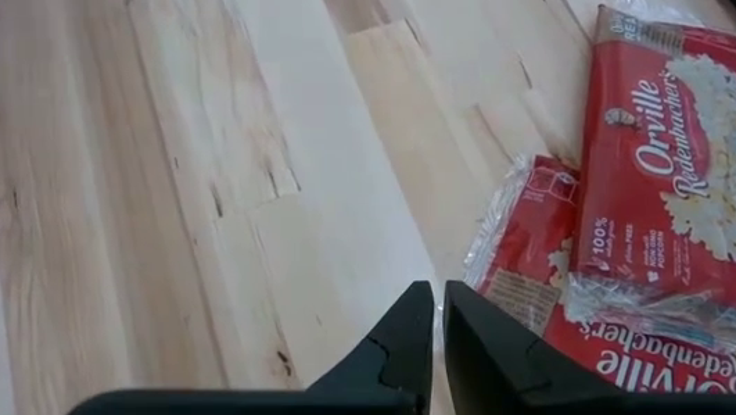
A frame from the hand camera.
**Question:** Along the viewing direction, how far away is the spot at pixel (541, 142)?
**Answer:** 22.2 cm, roughly.

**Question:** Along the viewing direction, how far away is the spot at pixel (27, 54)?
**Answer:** 23.5 cm, roughly.

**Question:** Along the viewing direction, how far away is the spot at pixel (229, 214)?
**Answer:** 20.6 cm, roughly.

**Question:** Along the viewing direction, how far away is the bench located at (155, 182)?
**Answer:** 21.1 cm, roughly.

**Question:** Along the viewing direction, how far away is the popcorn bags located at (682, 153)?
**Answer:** 19.8 cm, roughly.

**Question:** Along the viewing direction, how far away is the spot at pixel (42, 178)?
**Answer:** 21.2 cm, roughly.

